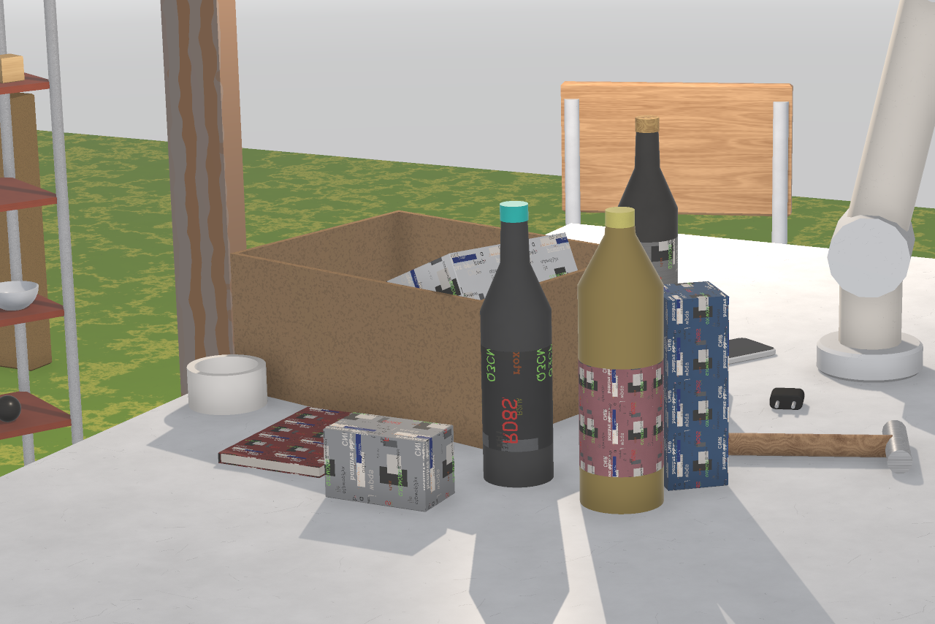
Input: At what distance from the camera does the plug at (787, 398) appear?
Output: The depth is 2.89 m.
Input: At what distance from the camera does the bottle at (516, 364) appear?
Output: The depth is 2.61 m.
Input: At what distance from the camera does the box at (389, 461) appear?
Output: The depth is 2.58 m.
Input: At what distance from the camera does the spot at (901, 72) appear?
Output: The depth is 2.92 m.
